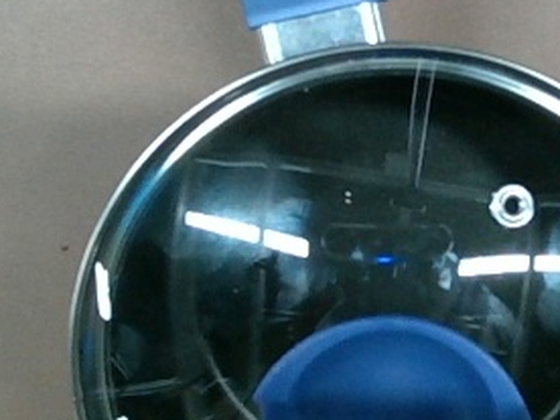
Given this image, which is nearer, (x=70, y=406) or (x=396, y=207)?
(x=396, y=207)

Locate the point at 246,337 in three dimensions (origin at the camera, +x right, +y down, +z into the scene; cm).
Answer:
(-0.8, 3.4, 21.6)

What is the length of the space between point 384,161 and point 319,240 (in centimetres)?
2.7

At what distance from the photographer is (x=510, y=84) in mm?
190

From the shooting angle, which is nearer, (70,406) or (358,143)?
(358,143)

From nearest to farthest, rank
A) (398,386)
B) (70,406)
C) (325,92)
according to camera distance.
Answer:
(398,386) → (325,92) → (70,406)

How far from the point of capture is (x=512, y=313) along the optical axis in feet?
0.648

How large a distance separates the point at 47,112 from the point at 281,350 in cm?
14.0

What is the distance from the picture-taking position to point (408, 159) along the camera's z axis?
0.653ft

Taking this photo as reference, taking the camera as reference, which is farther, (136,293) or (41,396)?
(41,396)

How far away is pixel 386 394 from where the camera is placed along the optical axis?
15.6cm

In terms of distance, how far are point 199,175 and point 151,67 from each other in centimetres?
9.5

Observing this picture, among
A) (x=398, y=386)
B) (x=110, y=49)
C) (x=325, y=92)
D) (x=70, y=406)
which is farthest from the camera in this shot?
(x=70, y=406)

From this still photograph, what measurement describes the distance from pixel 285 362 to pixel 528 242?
0.248ft

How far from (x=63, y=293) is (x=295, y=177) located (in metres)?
0.138

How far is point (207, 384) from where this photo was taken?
22.1cm

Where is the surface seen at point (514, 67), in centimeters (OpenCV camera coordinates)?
(5.9, -3.6, 19.0)

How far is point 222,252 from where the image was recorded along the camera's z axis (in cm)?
21.2

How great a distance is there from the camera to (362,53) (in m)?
0.195

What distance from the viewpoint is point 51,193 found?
302mm

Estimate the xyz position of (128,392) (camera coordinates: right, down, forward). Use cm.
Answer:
(-4.0, 4.9, 22.2)

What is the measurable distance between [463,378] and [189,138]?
9.2 centimetres

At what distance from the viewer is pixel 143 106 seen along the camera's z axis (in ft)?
0.956
